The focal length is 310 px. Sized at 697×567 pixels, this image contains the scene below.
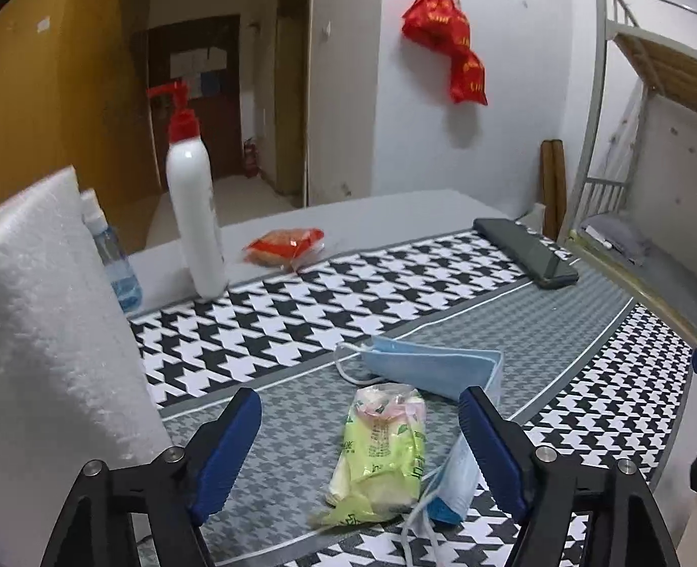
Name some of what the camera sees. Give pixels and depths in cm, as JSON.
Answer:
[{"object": "blue face mask", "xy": [432, 366], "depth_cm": 17.9}, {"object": "blue spray bottle", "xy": [113, 264], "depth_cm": 24.4}, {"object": "black phone", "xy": [527, 254], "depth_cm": 34.8}, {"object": "white pump bottle", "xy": [195, 213], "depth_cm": 23.2}, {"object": "green tissue pack", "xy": [381, 453], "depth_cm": 13.6}, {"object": "red snack packet", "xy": [286, 248], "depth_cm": 31.7}]

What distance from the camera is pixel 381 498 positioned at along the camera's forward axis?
11.6 cm

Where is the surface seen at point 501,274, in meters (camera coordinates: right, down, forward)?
(0.174, -0.013, 0.326)

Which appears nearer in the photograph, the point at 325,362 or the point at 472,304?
the point at 325,362

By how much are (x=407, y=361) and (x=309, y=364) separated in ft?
0.245

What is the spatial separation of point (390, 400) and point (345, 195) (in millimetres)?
1556

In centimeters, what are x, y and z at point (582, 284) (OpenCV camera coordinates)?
(30.0, -0.5, 31.9)

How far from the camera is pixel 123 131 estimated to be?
5.255 feet

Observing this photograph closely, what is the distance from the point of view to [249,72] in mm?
2849

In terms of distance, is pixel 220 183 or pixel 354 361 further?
pixel 220 183

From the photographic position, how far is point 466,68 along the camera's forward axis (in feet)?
3.609

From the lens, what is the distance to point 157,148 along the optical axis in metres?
2.833

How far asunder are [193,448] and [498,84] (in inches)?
74.52

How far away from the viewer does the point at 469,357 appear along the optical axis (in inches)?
6.65

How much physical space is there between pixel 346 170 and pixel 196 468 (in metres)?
1.599

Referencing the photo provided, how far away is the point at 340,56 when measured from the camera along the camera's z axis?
1.270 m

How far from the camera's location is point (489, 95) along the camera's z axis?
132.9 cm

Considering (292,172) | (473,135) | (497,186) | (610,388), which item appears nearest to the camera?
(610,388)
